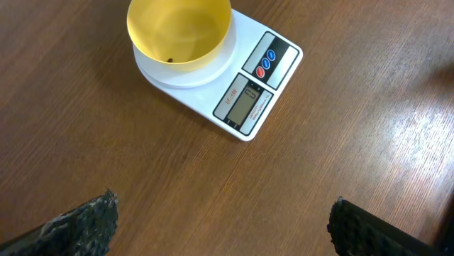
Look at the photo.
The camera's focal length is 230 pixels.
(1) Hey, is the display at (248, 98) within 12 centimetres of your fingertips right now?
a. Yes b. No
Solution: b. No
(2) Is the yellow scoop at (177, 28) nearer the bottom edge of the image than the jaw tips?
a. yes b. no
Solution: b. no
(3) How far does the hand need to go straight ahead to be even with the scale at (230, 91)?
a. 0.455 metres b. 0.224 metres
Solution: b. 0.224 metres
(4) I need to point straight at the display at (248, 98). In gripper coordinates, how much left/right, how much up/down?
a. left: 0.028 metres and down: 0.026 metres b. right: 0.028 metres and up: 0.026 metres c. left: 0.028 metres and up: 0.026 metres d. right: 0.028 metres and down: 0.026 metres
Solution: d. right: 0.028 metres and down: 0.026 metres
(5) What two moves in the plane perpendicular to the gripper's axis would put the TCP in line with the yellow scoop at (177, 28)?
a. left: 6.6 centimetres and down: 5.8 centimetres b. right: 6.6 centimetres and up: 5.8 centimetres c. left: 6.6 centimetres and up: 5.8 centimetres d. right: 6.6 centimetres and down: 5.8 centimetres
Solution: c. left: 6.6 centimetres and up: 5.8 centimetres
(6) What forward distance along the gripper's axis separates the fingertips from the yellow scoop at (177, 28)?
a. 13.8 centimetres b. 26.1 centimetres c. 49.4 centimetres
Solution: b. 26.1 centimetres
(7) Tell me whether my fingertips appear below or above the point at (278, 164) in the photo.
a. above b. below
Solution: b. below
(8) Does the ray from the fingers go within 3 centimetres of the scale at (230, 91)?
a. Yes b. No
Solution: a. Yes
